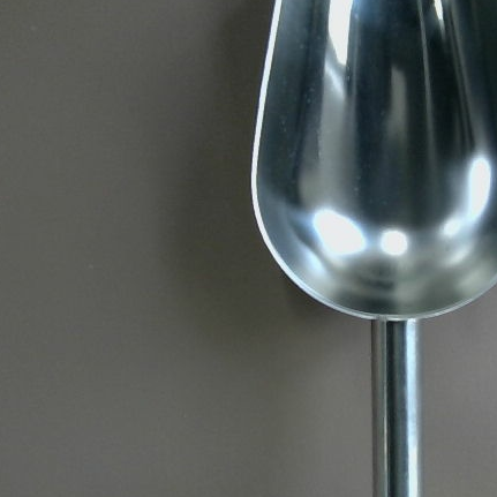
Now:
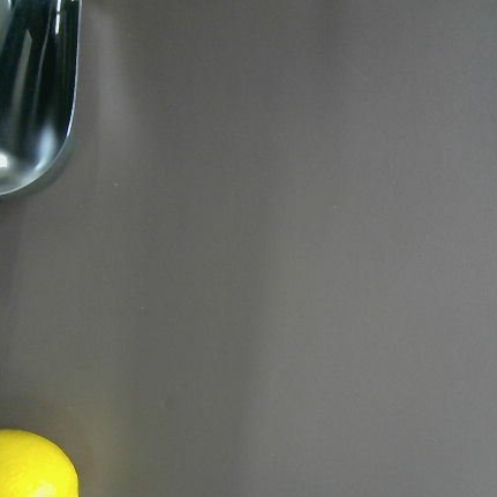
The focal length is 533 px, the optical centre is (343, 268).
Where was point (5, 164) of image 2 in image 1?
[405, 246]
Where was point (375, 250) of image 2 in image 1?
out of view
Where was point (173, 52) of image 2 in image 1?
out of view
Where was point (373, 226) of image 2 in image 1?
out of view
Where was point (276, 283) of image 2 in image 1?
out of view
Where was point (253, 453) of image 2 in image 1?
out of view
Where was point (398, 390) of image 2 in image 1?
out of view
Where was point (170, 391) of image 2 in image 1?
out of view
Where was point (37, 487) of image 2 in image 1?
out of view
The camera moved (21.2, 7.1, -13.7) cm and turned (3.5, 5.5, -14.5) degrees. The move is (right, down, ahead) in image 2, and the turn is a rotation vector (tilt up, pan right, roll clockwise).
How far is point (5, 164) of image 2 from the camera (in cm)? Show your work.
Match in image 1: (405, 246)
Lens distortion: small
With the camera's turn undone = (405, 246) rotated by (-3.5, -5.5, 14.5) degrees = (354, 288)
Parallax in x = 354 - 5 = 349 px
Pixels from centre = 354 - 343 = 11 px
Depth = (focal length * move right - pixels from centre * move ahead) / parallax = (533 * 21.2 - 11 * (-13.7)) / 349 = (11299.6 - (-150.7)) / 349 = 11450.3 / 349 = 32.8 cm
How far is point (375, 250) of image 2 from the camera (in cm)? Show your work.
Match in image 1: out of view, so can't triangulate
Depth by eye ≈ 35.2 cm
